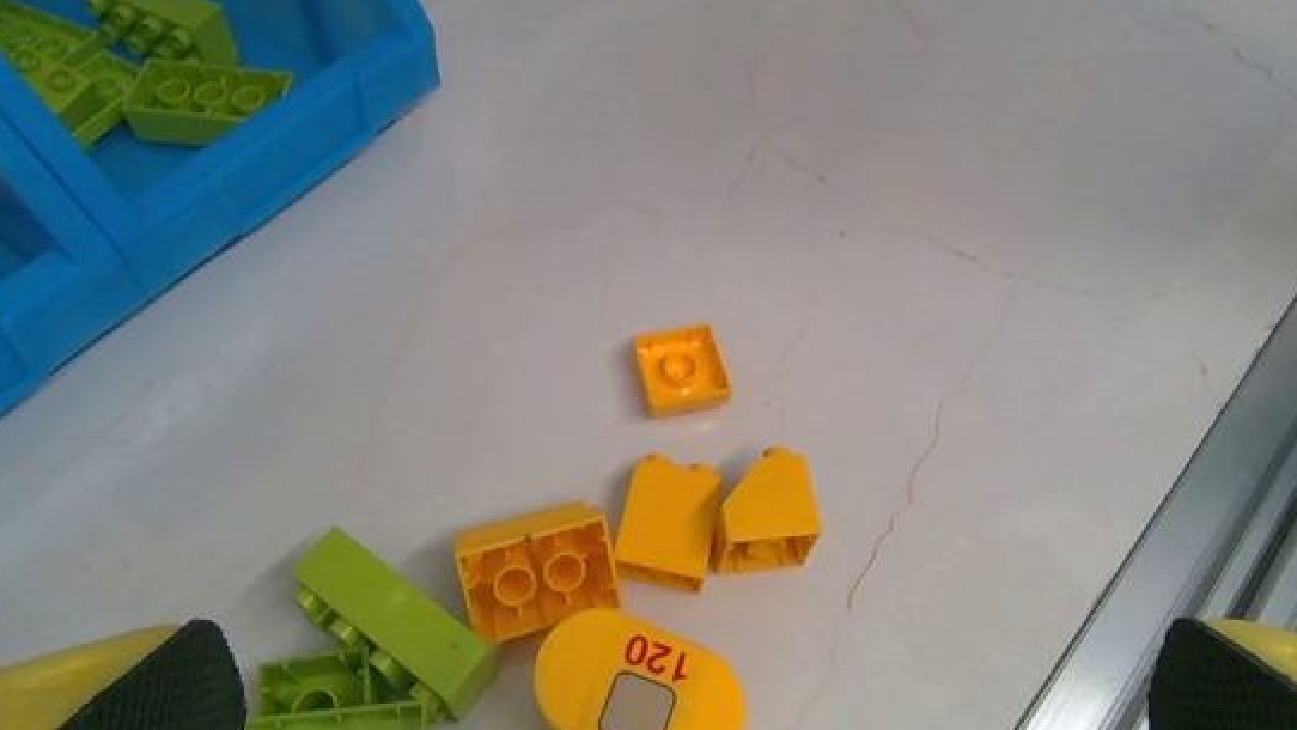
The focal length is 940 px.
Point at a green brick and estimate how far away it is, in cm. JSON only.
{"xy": [352, 594], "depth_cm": 28.0}
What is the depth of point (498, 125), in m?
0.438
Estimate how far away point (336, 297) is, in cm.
37.6
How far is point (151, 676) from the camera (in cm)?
8.0
